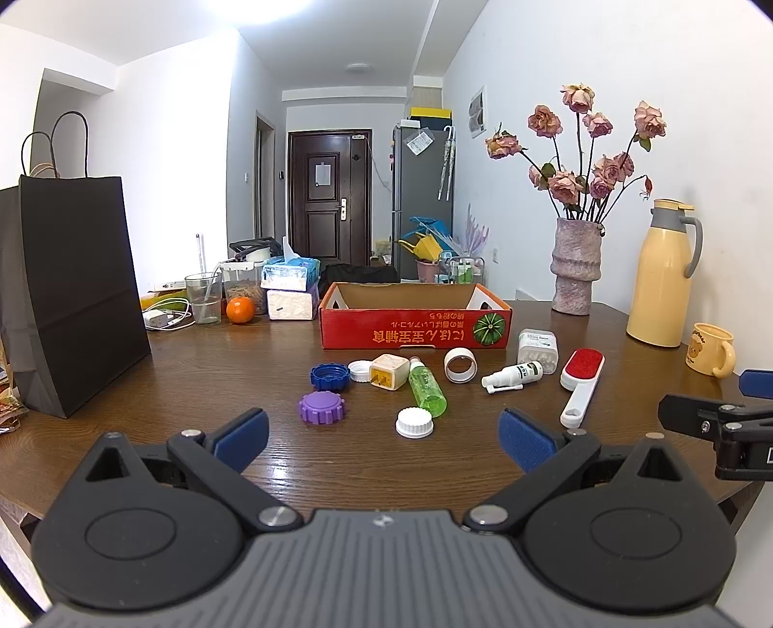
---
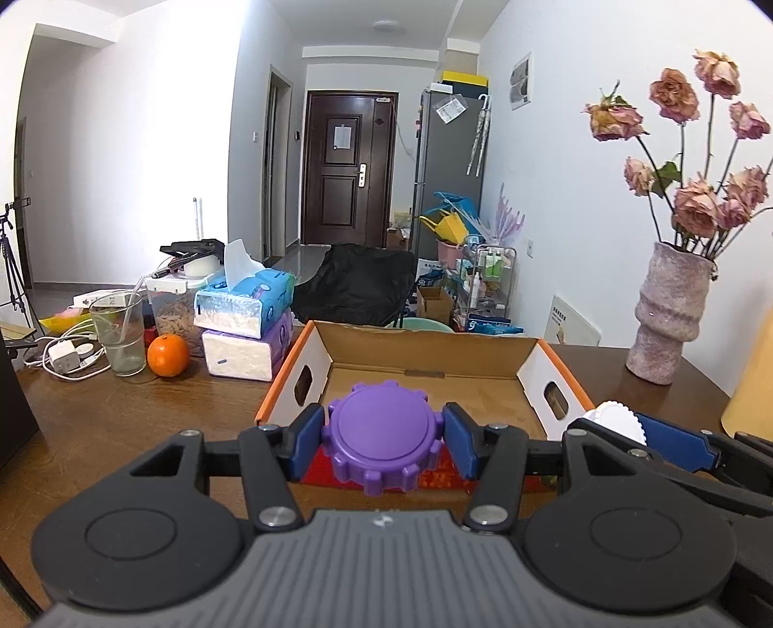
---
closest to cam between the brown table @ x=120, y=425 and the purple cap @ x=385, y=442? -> purple cap
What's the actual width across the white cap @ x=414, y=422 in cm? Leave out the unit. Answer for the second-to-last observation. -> 4.1
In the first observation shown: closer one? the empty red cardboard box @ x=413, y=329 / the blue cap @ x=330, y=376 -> blue cap
